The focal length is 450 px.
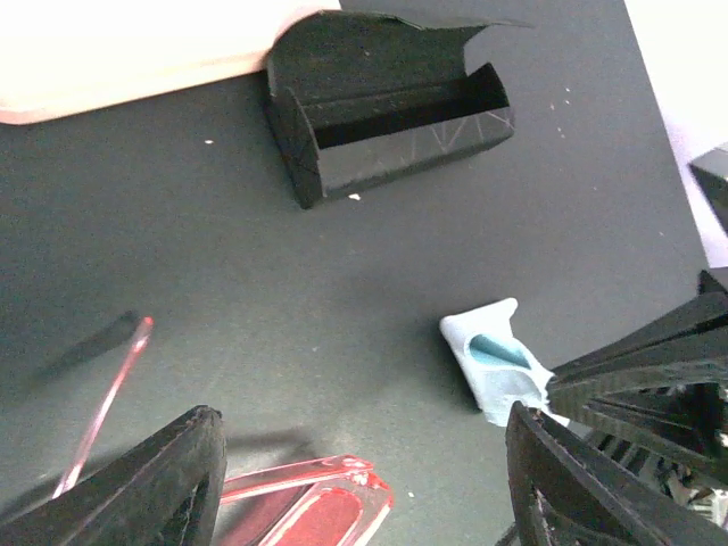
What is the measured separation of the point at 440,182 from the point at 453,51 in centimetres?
8.5

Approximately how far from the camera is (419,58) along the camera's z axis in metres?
0.27

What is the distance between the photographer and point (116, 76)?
158 millimetres

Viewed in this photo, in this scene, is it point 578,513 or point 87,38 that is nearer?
point 578,513

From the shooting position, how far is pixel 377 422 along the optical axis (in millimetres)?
230

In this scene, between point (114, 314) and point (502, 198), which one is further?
point (502, 198)

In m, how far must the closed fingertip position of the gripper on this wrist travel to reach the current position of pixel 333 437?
0.13

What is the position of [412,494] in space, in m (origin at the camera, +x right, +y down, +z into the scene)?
(0.025, 0.116, 0.236)

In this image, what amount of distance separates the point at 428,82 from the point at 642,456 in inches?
13.60

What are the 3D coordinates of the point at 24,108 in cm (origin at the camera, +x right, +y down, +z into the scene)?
(-11.4, -5.6, 14.8)

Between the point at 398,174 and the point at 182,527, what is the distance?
20.1 centimetres

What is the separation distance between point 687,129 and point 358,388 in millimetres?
615

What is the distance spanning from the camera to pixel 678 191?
21.17 inches

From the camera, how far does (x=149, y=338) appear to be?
0.572 ft

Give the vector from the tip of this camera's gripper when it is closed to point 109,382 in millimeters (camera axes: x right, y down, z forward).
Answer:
(-95, 6, 68)

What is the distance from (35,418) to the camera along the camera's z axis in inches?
5.91

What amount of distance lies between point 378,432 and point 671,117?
1.926 feet

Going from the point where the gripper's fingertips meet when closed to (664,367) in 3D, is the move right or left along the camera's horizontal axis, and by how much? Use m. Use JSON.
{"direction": "right", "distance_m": 0.113}

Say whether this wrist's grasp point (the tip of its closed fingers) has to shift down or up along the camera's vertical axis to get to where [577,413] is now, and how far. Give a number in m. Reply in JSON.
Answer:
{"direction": "down", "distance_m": 0.026}

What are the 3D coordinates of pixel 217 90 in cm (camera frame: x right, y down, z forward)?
(-6.9, -8.7, 20.8)

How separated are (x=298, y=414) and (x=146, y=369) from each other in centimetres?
7.0

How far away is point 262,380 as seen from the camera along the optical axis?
0.20m

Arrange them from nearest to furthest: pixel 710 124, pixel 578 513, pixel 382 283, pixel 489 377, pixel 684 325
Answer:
pixel 578 513, pixel 684 325, pixel 489 377, pixel 382 283, pixel 710 124

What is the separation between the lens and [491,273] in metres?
0.30

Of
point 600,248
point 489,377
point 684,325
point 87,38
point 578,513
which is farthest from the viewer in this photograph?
point 600,248

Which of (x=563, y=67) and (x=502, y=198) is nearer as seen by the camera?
(x=502, y=198)

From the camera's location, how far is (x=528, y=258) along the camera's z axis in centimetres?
33.1
